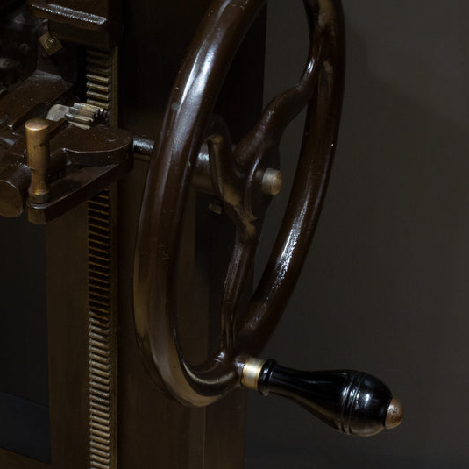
**Question:** Please, the length of the metal pin at pixel (38,159)?
**Answer:** 0.05 metres

**Question:** Ignore everything else; how wide is the handwheel spoke at pixel (282,111)?
**Answer:** 0.02 metres

**Question:** Can you measure the metal pin at pixel (38,159) to the handwheel spoke at pixel (282,111)?
**Answer:** 0.17 metres

**Question:** What's the distance from my viewpoint to the brown handwheel at pixel (249,200)?
**Answer:** 1.31 metres

